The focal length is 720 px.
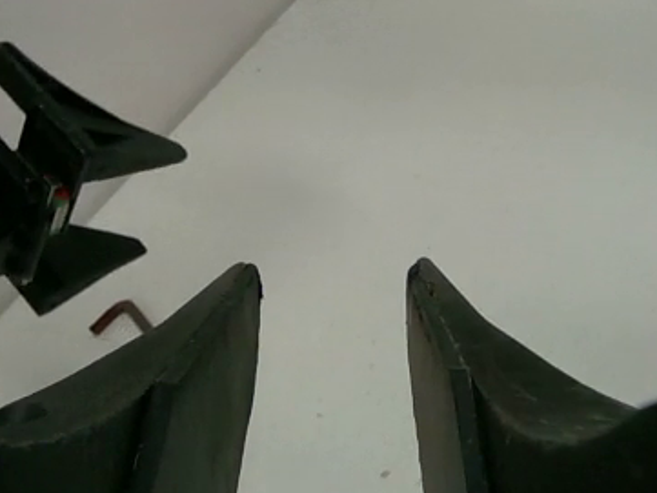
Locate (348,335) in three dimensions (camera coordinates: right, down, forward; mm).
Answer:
(15, 64, 528)

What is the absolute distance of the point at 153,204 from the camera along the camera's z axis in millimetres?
784

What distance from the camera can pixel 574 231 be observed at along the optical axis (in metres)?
0.482

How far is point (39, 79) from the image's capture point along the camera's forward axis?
1.337 ft

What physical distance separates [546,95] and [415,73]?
0.511 feet

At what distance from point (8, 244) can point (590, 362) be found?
33.8 cm

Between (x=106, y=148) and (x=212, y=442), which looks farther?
(x=106, y=148)

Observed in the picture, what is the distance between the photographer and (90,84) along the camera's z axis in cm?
81.4

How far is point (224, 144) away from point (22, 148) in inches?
15.89

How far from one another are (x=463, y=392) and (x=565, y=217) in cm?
43.8

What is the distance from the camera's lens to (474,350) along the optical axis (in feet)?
0.315

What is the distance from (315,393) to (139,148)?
21.0 centimetres

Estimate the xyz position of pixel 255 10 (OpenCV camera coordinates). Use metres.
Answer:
(-0.096, -0.312, 0.930)

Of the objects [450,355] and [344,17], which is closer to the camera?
[450,355]

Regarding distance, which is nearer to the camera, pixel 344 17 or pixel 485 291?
pixel 485 291

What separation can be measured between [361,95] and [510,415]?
0.669 metres

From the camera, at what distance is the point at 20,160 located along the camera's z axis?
38.9cm

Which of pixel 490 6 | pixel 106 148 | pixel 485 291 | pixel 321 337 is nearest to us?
pixel 106 148

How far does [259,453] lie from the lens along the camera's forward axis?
0.503m

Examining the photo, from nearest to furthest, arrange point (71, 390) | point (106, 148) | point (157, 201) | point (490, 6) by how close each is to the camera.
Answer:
1. point (71, 390)
2. point (106, 148)
3. point (490, 6)
4. point (157, 201)

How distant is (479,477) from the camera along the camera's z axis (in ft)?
0.209

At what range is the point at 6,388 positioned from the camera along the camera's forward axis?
704 millimetres

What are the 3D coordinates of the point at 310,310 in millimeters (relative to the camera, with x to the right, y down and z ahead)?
(-14, 48, 564)
